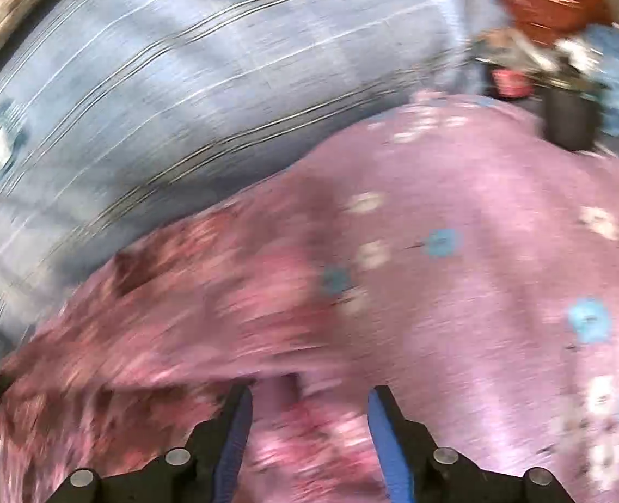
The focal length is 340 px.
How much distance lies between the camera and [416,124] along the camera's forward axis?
0.309 m

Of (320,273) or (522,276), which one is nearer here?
(522,276)

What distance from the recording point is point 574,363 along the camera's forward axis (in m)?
0.127

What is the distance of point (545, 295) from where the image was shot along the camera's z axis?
156mm

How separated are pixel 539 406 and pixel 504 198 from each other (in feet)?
0.465

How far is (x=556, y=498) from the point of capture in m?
0.046

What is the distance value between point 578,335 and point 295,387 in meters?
0.162

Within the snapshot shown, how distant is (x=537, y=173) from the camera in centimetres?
20.8

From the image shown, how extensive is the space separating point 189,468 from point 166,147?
0.369 meters

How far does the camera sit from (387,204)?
0.256 metres

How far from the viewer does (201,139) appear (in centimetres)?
35.8

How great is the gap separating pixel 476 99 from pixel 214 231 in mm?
307

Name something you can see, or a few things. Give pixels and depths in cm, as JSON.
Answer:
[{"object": "sheet", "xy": [168, 96], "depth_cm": 33.4}, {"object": "garment", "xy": [489, 270], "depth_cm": 18.2}]

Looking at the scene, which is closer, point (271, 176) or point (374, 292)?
point (374, 292)

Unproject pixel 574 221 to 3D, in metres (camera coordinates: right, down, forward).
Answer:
(0.174, -0.027, 0.172)

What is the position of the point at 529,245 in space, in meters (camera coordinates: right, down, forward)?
(0.137, -0.009, 0.178)

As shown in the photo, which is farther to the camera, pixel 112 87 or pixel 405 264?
pixel 112 87

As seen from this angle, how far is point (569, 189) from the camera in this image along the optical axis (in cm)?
18.7
